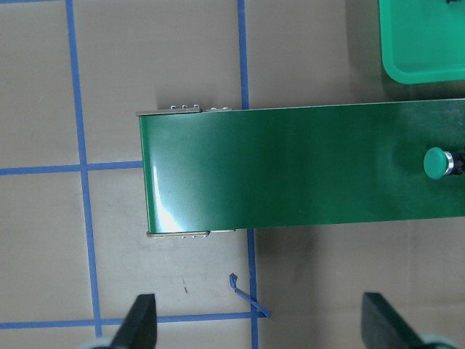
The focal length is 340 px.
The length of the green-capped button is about 39 mm.
